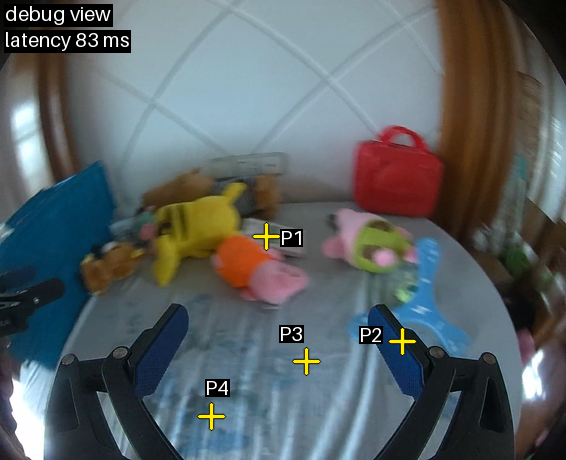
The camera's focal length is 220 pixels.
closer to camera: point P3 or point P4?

point P4

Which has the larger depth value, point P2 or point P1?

point P1

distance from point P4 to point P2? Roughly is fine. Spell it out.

thirty-four centimetres

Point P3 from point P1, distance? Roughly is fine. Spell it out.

thirty-two centimetres

